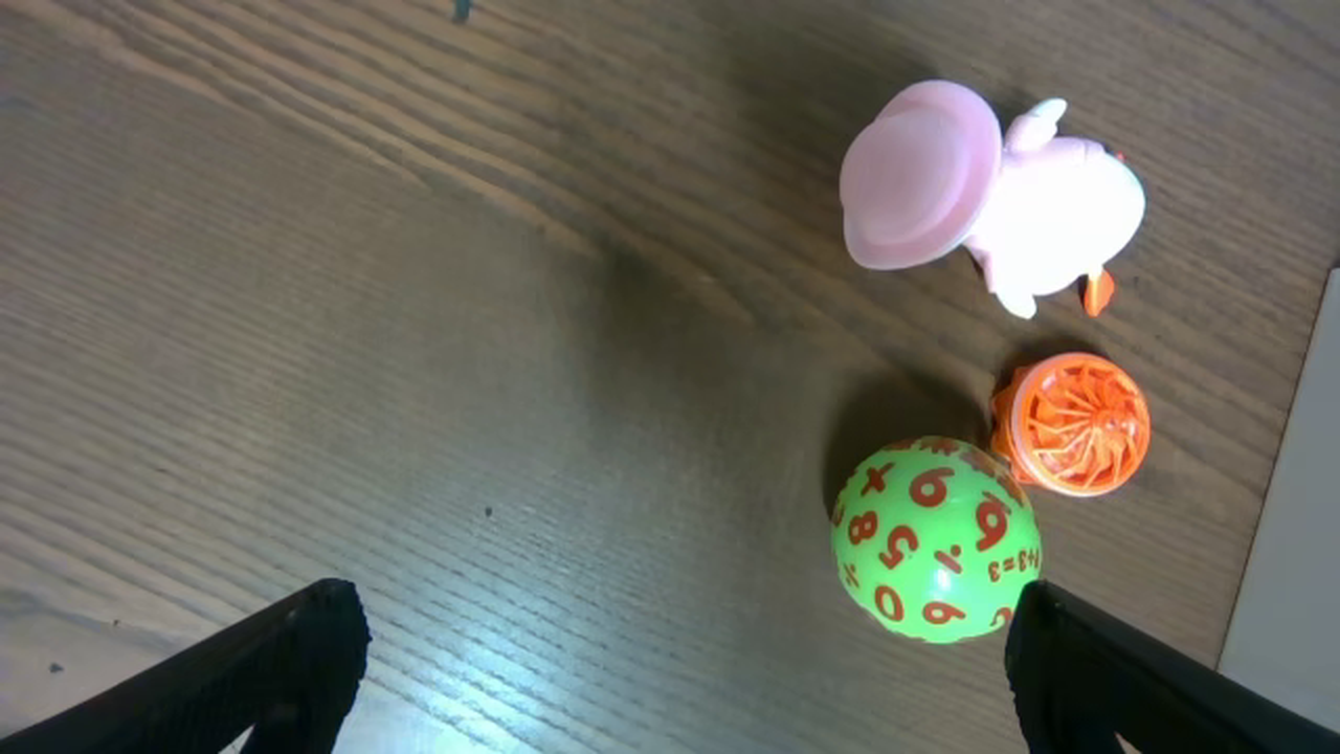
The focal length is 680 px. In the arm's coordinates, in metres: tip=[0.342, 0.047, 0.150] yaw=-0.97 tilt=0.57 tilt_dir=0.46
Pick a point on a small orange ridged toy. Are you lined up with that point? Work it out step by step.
Small orange ridged toy: at (1073, 409)
Spot straight below the gripper: (631, 514)
Gap right in the picture ≈ 0.157 m
Gap up in the picture ≈ 0.040 m
Picture right, in the arm's axes = (cos(yaw), sin(yaw)) = (cos(-0.97), sin(-0.97)) = (0.565, -0.825)
Picture up, in the arm's axes = (-sin(yaw), cos(yaw)) = (0.825, 0.565)
Move = gap right × picture right + gap up × picture up = 0.157 × (0.565, -0.825) + 0.040 × (0.825, 0.565) = (0.122, -0.107) m
New position = tip + move = (0.342, 0.047) + (0.122, -0.107) = (0.464, -0.060) m
Distance to move = √(0.122² + (-0.107)²) = 0.162 m
Lined up (within 0.02 m)? 0.162 ≥ 0.02, so no
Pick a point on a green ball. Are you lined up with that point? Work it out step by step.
Green ball: at (936, 541)
Spot straight below the gripper: (631, 514)
Gap right in the picture ≈ 0.087 m
Gap up in the picture ≈ -0.002 m
Picture right, in the arm's axes = (cos(yaw), sin(yaw)) = (cos(-0.97), sin(-0.97)) = (0.565, -0.825)
Picture up, in the arm's axes = (-sin(yaw), cos(yaw)) = (0.825, 0.565)
Move = gap right × picture right + gap up × picture up = 0.087 × (0.565, -0.825) + (-0.002) × (0.825, 0.565) = (0.048, -0.073) m
New position = tip + move = (0.342, 0.047) + (0.048, -0.073) = (0.390, -0.026) m
Distance to move = √(0.048² + (-0.073)²) = 0.087 m
Lined up (within 0.02 m)? 0.087 ≥ 0.02, so no
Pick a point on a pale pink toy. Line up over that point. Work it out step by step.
Pale pink toy: at (1031, 197)
Spot straight below the gripper: (631, 514)
Gap right in the picture ≈ 0.135 m
Gap up in the picture ≈ 0.112 m
Picture right, in the arm's axes = (cos(yaw), sin(yaw)) = (cos(-0.97), sin(-0.97)) = (0.565, -0.825)
Picture up, in the arm's axes = (-sin(yaw), cos(yaw)) = (0.825, 0.565)
Move = gap right × picture right + gap up × picture up = 0.135 × (0.565, -0.825) + 0.112 × (0.825, 0.565) = (0.169, -0.048) m
New position = tip + move = (0.342, 0.047) + (0.169, -0.048) = (0.511, -0.001) m
Distance to move = √(0.169² + (-0.048)²) = 0.176 m
Lined up before moving (within 0.02 m)? 0.176 ≥ 0.02, so no
